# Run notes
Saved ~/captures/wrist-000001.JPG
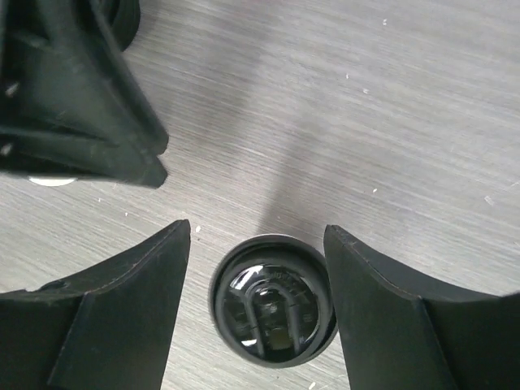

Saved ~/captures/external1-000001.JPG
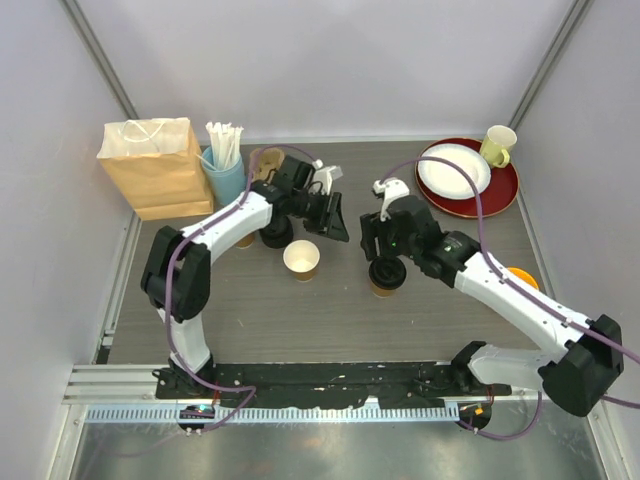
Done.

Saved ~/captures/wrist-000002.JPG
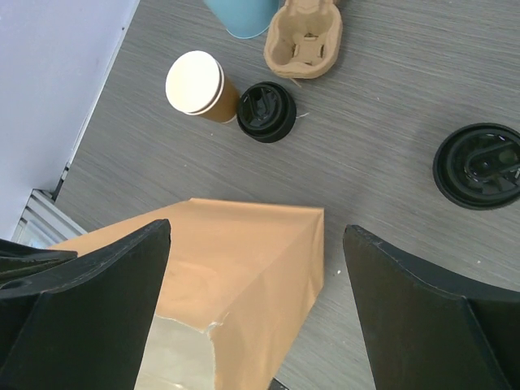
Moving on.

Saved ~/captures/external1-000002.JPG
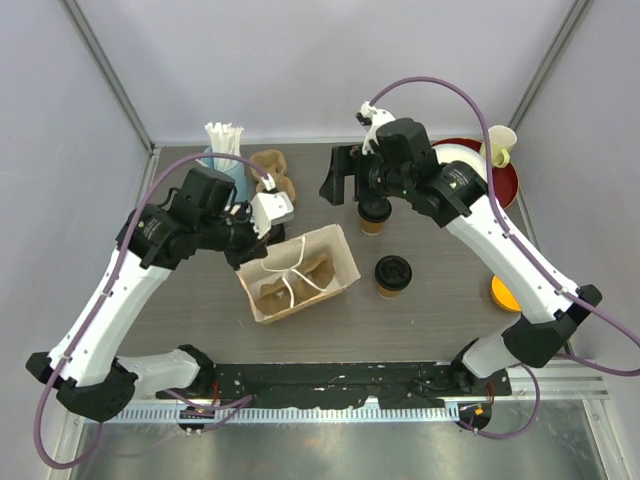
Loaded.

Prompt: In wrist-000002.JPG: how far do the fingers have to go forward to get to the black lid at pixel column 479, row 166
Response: roughly 0.140 m

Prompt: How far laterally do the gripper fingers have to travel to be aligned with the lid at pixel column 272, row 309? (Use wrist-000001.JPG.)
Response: right 0.010 m

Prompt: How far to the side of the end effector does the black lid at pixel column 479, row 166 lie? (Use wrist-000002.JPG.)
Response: right 0.218 m

